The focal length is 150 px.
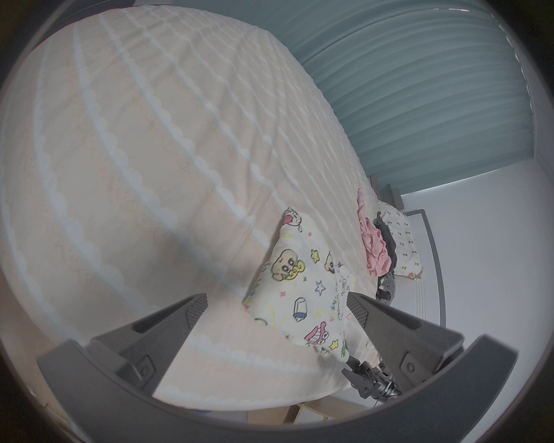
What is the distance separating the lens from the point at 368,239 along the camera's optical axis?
609 millimetres

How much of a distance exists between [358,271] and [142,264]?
2.001 feet

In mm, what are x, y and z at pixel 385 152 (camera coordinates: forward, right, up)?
(1184, 1070, 679)

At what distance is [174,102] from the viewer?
0.151m

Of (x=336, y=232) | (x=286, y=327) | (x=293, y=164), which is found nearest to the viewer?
(x=286, y=327)

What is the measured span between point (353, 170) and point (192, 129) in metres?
0.852

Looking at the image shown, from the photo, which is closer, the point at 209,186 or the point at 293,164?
the point at 209,186

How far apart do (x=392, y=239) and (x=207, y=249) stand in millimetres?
943

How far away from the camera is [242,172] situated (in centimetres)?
21.9

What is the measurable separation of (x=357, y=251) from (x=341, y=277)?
26.5cm

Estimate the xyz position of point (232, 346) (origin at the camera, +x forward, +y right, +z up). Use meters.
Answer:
(0.149, -0.054, -0.156)

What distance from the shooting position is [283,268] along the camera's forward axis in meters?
0.184

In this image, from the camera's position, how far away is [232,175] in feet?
0.671

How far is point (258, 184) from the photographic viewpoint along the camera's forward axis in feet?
0.778

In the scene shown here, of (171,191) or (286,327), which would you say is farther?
(286,327)

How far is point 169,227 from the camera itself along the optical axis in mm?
134

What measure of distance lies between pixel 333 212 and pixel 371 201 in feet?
2.486

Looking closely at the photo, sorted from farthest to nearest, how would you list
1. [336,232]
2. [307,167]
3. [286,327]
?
1. [336,232]
2. [307,167]
3. [286,327]

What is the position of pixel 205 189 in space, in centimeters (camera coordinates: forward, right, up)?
(17.2, -8.7, 4.0)

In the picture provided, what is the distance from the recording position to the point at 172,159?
147 mm

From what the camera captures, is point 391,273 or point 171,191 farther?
point 391,273

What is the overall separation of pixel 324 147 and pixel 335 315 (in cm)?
54.1

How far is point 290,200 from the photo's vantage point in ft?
0.945
